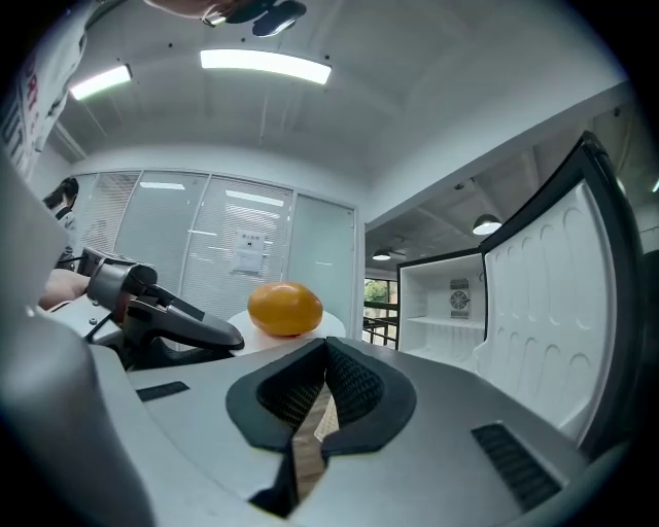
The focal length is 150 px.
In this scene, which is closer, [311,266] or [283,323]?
[283,323]

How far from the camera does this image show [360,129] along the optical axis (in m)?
1.796

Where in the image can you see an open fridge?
[453,310]

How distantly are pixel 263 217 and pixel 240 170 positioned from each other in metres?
0.727

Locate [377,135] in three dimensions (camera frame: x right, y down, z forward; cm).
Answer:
(71.9, -188.4, 187.3)

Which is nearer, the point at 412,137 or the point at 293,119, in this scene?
the point at 412,137

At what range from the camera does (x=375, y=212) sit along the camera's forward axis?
209.7 centimetres

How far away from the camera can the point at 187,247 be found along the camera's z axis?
1333mm

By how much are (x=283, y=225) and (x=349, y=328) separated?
1535 mm

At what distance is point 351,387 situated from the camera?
0.244 feet

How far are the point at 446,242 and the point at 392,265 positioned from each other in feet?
5.443

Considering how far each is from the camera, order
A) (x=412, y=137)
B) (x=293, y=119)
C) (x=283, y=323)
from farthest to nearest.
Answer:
(x=293, y=119), (x=412, y=137), (x=283, y=323)

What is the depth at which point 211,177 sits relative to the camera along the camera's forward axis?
1.499m

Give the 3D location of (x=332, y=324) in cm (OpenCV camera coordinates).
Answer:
(0.4, 8.2, 19.6)

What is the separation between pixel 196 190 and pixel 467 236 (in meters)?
4.501

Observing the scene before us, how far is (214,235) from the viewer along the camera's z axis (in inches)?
57.90

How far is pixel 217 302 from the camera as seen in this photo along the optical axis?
1.397 metres

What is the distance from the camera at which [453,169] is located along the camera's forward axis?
1056 millimetres
